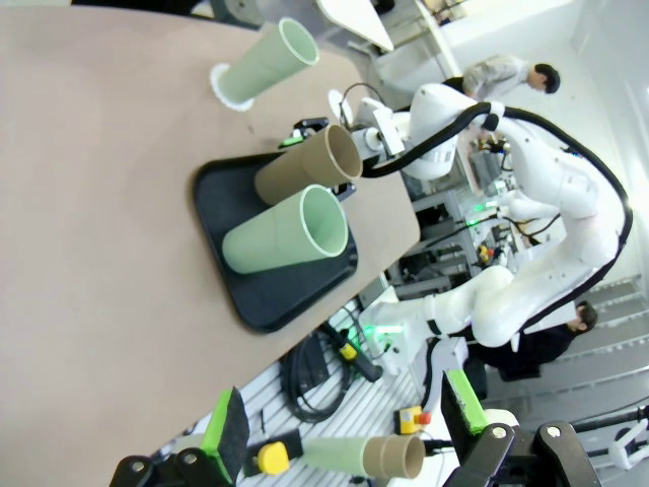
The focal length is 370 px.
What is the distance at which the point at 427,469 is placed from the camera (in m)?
0.920

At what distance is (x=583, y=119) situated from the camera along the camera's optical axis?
3.206 metres

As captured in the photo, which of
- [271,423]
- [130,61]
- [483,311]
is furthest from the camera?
[483,311]

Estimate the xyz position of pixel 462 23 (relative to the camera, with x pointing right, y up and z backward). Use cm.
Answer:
(140.5, 229.0, -308.0)

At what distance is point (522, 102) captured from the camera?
3570 millimetres

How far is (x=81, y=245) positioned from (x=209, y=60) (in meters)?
0.393

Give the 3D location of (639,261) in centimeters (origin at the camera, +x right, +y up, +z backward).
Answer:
(352.2, -12.9, -305.3)

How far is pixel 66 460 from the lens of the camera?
0.857 feet

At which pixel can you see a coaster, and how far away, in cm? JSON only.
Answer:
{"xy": [214, 80], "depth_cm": 56.0}

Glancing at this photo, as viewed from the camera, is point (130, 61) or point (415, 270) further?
point (415, 270)

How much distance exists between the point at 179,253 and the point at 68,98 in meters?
0.249

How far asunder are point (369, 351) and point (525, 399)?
10.742 ft

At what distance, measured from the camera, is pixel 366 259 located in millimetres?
794

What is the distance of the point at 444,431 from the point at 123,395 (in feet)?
3.495

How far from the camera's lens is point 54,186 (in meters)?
0.326

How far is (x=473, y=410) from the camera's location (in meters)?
0.099

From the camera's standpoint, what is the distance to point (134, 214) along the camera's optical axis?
1.327ft

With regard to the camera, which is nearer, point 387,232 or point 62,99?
point 62,99
